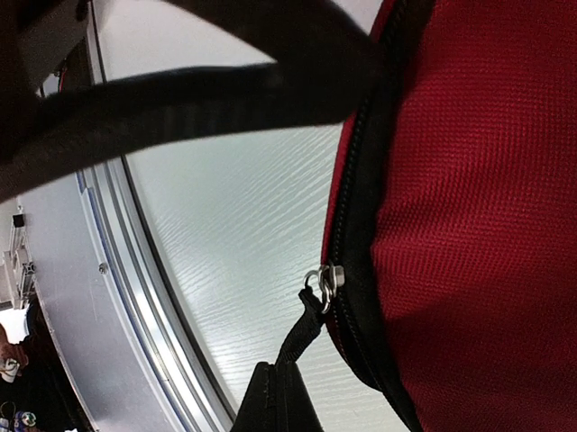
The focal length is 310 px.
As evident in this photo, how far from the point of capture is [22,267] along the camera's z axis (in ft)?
1.705

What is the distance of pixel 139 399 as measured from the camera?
11.34 inches

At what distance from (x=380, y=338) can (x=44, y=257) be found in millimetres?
587

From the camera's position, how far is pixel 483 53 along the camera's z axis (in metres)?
0.055

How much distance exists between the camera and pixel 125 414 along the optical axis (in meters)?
0.332

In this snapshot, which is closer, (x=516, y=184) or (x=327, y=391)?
(x=516, y=184)

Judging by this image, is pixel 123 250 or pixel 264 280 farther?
pixel 123 250

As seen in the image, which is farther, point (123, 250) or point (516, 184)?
point (123, 250)

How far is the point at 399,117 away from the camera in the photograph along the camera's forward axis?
2.67 inches

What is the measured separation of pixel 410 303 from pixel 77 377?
0.644m

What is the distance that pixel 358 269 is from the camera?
78 mm

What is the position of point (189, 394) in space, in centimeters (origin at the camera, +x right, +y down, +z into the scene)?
(-7.8, 15.1, 22.7)

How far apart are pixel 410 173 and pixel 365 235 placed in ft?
0.063

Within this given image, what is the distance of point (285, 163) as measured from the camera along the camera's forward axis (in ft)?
0.537

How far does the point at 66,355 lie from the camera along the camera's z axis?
0.478 meters

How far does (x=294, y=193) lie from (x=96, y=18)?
356mm

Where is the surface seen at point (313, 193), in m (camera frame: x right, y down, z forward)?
(0.016, -0.012, 0.157)
